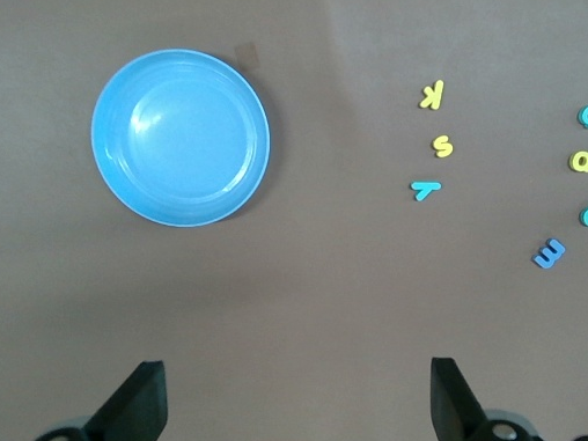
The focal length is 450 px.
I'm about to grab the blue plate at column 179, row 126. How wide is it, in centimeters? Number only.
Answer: 20
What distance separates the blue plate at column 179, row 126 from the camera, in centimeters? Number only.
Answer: 52
